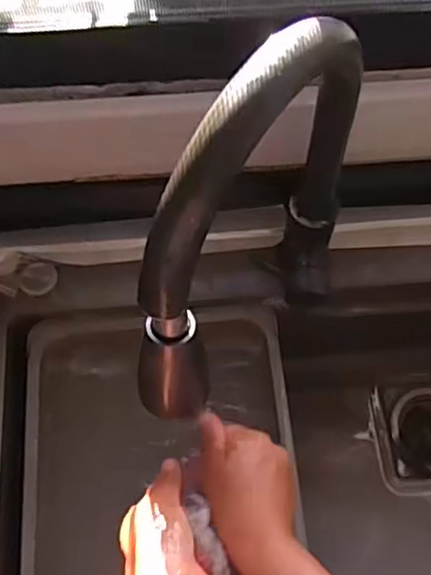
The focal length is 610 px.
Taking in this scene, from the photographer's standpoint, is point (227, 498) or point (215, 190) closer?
point (215, 190)

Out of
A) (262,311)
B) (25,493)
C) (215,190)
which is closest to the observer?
(215,190)

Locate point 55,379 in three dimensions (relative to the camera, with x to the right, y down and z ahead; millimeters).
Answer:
(-156, 90, 597)

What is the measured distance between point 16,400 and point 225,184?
0.38 meters

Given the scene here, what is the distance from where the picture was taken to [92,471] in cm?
56.3

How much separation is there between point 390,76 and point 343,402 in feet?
1.38

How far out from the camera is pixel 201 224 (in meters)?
0.30

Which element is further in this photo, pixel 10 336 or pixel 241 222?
pixel 241 222

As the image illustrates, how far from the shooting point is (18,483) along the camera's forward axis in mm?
555

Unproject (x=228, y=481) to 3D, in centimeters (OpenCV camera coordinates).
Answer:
(0.9, 13.7, 42.6)

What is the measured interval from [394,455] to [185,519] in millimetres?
422

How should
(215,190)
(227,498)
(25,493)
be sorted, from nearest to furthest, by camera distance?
(215,190) < (227,498) < (25,493)

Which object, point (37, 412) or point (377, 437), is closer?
point (37, 412)

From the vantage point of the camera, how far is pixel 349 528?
0.72 m

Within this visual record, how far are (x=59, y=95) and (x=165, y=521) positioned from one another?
35.7 cm

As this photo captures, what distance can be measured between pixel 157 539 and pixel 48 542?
0.611ft

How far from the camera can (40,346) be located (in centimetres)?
61.1

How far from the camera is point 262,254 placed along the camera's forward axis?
2.031 feet

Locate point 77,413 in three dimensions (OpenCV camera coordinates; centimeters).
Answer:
(-13.3, 12.1, 58.5)

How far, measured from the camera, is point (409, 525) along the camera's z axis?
0.72 m

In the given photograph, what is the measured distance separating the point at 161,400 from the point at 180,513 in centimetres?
8.0

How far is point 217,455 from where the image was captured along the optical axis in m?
0.44

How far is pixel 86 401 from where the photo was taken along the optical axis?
1.938 ft
